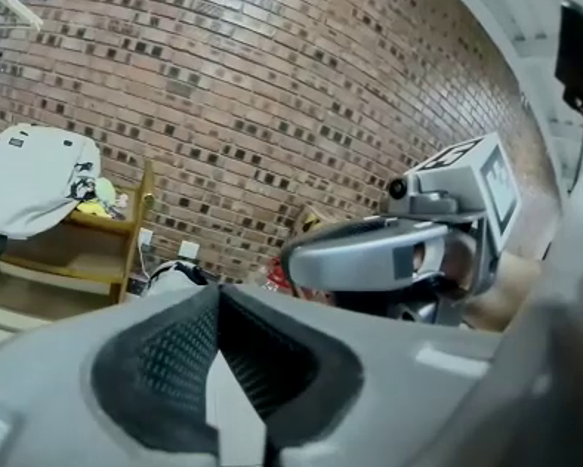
[request] hey which is further back, the backpack at <30, 178> or the spot at <135, 266>
[reply] spot at <135, 266>
[request] Does the spot at <295, 243> sit beyond the 10 cm mark from the camera?
[reply] Yes.
[request] Estimate the camera's range to the spot at <154, 30>. (in centimetres) A rough figure will do.
[reply] 53
[request] is the spot at <255, 229> nearer to camera compared to the spot at <162, 225>
[reply] No.
[request] So how far away from us is the spot at <132, 246> in this picture, in centimetres? A rough figure will do.
[reply] 58
[request] Checking: how far is the spot at <372, 266> from my camera right now, in centimetres? A rough figure will do.
[reply] 14
[request] Roughly how far is the spot at <162, 225> from the backpack at <30, 178> in the actual scene, in centimetres? A rough figure will do.
[reply] 64
